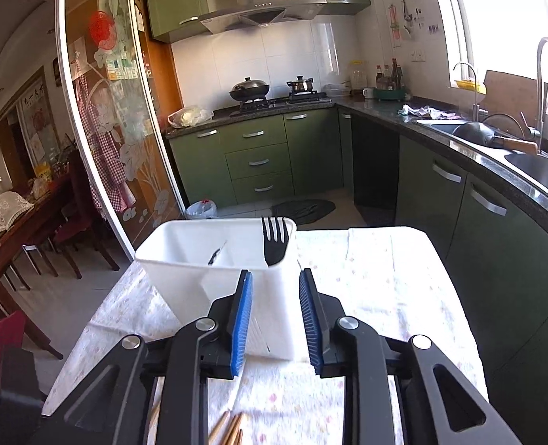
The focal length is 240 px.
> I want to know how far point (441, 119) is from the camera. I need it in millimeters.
789 mm
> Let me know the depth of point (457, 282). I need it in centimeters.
57.2 cm
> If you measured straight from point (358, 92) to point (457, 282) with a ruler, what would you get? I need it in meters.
1.916 m
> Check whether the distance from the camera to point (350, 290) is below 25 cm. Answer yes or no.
no
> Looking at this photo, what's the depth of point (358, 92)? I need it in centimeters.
189.9 cm
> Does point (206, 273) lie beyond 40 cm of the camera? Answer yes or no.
no
